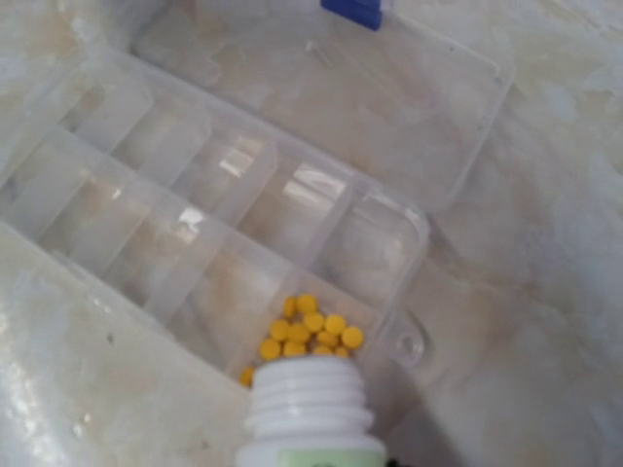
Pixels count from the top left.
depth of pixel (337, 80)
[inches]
6.7
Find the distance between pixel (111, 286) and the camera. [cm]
13.6
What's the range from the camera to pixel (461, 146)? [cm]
16.0
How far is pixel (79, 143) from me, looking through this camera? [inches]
6.1
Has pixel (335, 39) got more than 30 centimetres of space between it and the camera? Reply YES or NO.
NO
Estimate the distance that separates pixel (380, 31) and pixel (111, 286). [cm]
13.2
